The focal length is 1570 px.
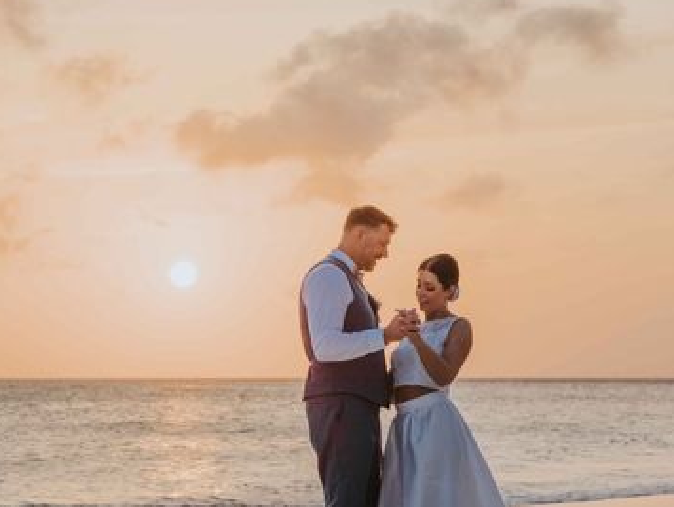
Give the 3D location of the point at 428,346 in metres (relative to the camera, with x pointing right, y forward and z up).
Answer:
(0.46, 8.00, -0.47)

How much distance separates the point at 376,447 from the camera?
8.06m

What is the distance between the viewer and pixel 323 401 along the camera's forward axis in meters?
7.93

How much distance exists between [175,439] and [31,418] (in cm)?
1687

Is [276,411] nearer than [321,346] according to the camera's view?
No

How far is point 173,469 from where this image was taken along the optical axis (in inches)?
1210

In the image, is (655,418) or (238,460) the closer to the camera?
(238,460)

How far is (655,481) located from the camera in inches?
1070

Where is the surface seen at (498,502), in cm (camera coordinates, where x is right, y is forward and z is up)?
(83, 817, -129)

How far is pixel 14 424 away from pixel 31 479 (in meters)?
26.3

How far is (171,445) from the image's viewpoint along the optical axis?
41.1 meters

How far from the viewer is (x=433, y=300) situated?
818cm

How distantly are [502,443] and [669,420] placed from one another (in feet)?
70.0

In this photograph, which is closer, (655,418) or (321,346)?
(321,346)

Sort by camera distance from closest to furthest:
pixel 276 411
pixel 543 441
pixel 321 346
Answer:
pixel 321 346
pixel 543 441
pixel 276 411

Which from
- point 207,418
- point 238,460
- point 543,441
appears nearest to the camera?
point 238,460

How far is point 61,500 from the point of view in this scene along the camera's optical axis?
23.5 meters

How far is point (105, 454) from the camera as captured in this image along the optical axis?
36959mm

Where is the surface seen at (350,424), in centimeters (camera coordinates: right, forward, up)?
(7, 792, -86)

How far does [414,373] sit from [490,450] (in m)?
30.8

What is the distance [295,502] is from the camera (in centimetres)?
2296

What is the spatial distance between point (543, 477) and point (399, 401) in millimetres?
20643

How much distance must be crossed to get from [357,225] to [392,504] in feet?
4.83
